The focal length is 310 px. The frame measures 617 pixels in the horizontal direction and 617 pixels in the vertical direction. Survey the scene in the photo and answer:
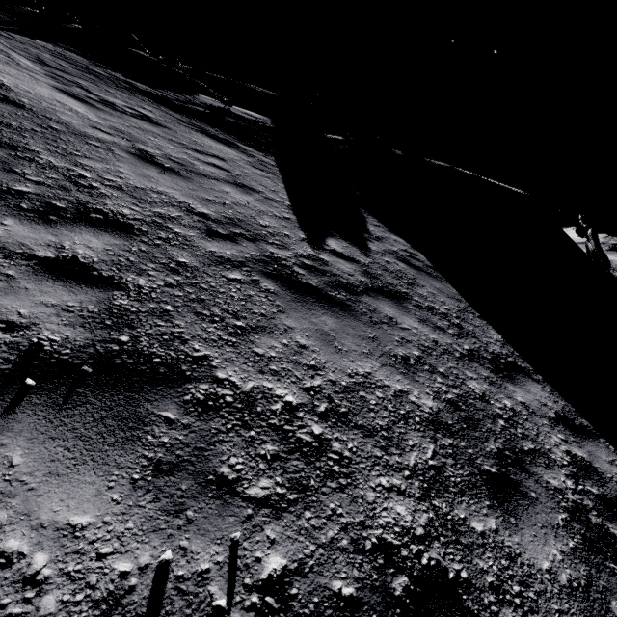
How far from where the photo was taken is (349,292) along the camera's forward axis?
4527mm

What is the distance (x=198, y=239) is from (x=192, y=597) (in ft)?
11.4

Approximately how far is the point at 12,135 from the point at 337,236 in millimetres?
5355

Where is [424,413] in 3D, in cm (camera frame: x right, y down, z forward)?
(111, 100, 294)

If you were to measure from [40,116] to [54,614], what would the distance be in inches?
276

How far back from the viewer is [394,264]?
6.67 meters

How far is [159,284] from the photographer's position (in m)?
2.88

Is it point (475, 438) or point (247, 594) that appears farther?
point (475, 438)

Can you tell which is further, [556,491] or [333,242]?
[333,242]

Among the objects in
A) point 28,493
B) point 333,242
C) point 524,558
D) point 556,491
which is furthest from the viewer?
point 333,242

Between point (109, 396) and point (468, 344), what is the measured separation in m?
4.69

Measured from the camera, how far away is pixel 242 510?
163 centimetres

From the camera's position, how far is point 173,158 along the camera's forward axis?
656cm

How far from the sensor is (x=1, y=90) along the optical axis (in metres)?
5.38

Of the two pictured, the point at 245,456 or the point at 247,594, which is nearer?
the point at 247,594

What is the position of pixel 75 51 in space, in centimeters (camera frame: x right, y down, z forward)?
(-1213, -1339, 1608)

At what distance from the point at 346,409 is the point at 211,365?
1144 mm

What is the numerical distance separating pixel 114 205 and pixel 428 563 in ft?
14.9

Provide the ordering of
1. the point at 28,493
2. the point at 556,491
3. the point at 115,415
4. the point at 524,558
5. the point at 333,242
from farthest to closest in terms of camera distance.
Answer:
1. the point at 333,242
2. the point at 556,491
3. the point at 524,558
4. the point at 115,415
5. the point at 28,493

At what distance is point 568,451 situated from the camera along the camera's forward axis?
3.43 metres

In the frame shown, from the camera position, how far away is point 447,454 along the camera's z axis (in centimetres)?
261

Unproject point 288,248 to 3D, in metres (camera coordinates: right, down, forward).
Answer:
(-0.32, -0.97, 4.96)

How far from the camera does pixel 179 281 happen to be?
3.04m
